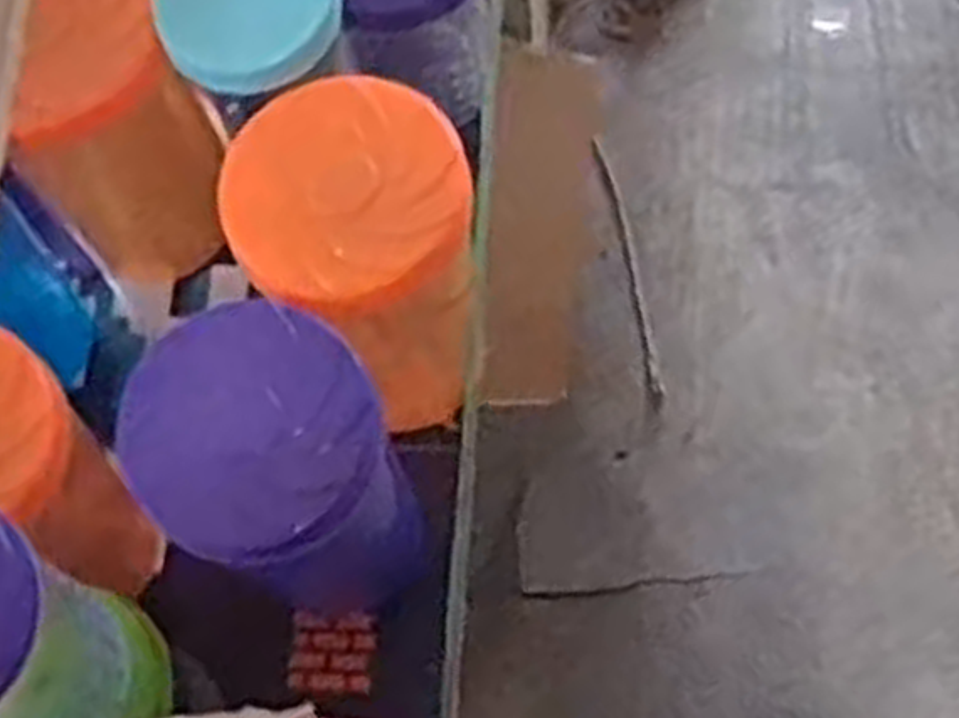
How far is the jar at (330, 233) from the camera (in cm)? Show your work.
Edges: (389, 80), (391, 433)
Actual span: about 19.4 cm
Span in pixels = sqrt((391 - 389)^2 + (433 - 80)^2) = 353 px
Focal length: about 1350 px
Distance = focal length * actual span / span in pixels = 1350 * 19.4 / 353 = 74.2 cm
